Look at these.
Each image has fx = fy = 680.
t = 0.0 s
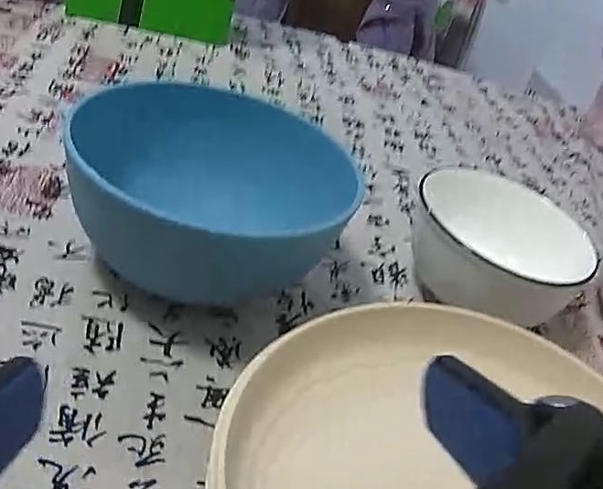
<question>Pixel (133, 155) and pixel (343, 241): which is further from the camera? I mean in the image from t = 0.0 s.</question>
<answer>Pixel (343, 241).</answer>
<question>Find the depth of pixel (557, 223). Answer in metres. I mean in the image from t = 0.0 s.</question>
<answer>Approximately 0.419 metres.</answer>
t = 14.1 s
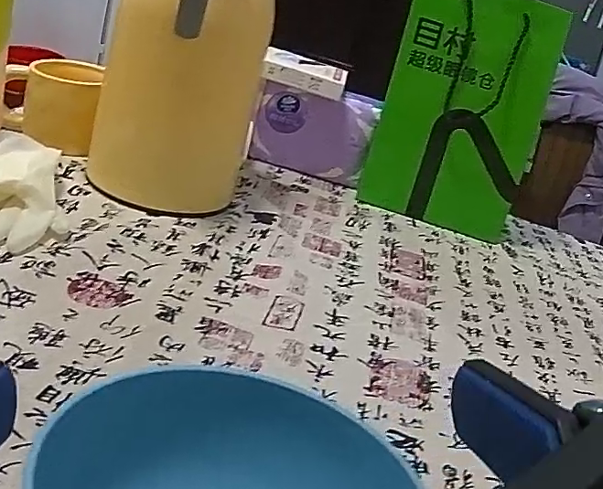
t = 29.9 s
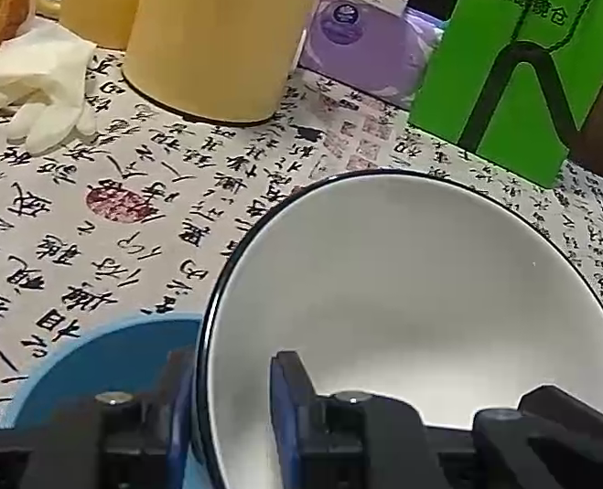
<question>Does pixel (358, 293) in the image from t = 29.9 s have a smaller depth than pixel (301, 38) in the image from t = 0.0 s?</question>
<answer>Yep.</answer>
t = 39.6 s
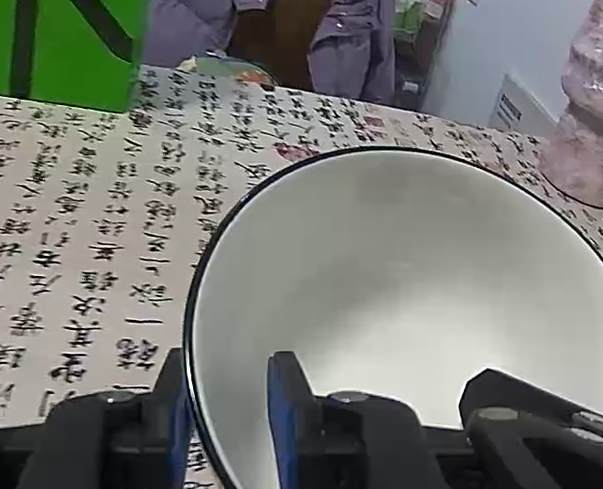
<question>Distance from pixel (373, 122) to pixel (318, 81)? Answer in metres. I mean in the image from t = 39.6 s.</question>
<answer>Approximately 0.561 metres.</answer>
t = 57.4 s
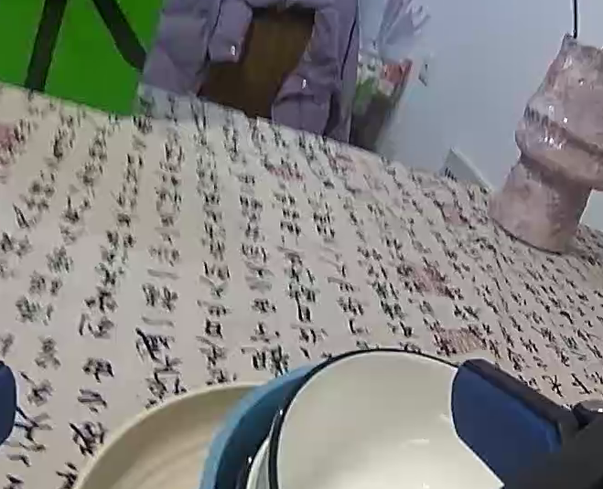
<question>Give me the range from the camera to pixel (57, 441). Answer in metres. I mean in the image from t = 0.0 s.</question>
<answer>Approximately 0.252 metres.</answer>
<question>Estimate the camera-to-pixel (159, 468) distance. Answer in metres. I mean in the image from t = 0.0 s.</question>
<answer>Approximately 0.257 metres.</answer>
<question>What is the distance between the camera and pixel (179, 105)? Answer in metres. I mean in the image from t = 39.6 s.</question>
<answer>Approximately 0.668 metres.</answer>
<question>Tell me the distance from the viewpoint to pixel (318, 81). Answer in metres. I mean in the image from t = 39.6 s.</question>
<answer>Approximately 1.278 metres.</answer>
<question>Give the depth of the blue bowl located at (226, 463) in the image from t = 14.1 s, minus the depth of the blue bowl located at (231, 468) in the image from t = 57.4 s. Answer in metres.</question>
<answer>0.108 metres.</answer>
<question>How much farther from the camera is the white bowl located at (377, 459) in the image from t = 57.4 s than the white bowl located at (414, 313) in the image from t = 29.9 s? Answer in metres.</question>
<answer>0.051 metres.</answer>
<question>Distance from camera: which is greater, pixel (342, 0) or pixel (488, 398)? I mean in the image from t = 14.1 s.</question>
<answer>Pixel (342, 0).</answer>
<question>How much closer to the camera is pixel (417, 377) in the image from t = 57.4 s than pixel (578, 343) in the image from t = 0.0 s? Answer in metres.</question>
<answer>0.179 metres.</answer>
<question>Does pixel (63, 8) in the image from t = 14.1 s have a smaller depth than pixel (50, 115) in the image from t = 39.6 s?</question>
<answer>Nope.</answer>
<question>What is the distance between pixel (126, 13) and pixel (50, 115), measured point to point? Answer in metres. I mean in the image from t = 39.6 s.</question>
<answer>Approximately 0.117 metres.</answer>
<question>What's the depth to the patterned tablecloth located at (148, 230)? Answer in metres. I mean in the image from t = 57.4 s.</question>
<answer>Approximately 0.494 metres.</answer>
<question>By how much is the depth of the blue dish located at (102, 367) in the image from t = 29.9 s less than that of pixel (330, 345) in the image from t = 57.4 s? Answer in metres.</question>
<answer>0.218 metres.</answer>
